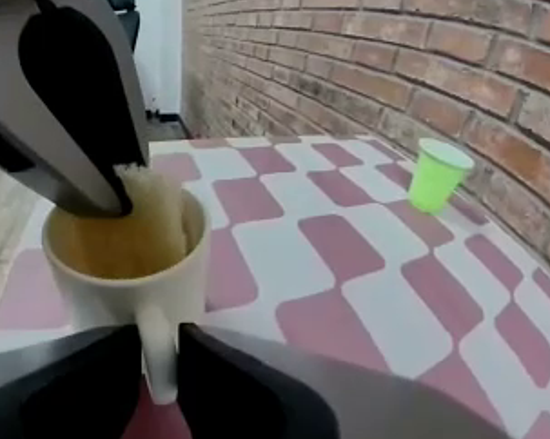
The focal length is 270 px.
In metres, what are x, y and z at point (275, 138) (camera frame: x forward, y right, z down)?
(0.491, 0.005, -0.140)

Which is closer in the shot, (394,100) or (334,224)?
(334,224)

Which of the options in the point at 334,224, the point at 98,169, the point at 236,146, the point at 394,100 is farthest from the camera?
the point at 394,100

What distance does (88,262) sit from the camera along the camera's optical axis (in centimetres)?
12.2

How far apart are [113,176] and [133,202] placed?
1.7 cm

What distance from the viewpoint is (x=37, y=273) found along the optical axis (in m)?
0.167

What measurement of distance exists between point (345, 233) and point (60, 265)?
0.271 m

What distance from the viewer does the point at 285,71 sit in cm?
85.4

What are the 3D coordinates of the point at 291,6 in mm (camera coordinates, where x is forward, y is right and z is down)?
(747, 101, -636)

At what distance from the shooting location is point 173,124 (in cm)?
253.2

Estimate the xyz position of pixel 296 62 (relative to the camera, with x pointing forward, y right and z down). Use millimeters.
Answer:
(799, 93, -464)

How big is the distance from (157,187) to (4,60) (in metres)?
0.082

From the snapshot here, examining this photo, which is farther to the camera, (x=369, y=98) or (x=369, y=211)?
(x=369, y=98)

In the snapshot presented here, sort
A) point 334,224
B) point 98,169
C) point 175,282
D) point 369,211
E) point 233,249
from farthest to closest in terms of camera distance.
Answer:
point 369,211
point 334,224
point 233,249
point 175,282
point 98,169

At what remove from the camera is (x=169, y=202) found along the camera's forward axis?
122 mm

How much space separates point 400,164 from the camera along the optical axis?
0.505 meters

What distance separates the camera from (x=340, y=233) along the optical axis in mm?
309

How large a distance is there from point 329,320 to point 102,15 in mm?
244

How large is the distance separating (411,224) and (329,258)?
0.143 m

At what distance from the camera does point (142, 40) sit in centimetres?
204.3

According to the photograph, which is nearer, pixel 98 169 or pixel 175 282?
pixel 98 169

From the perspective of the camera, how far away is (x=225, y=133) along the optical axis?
1.434 m

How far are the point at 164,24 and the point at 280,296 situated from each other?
2.747 meters
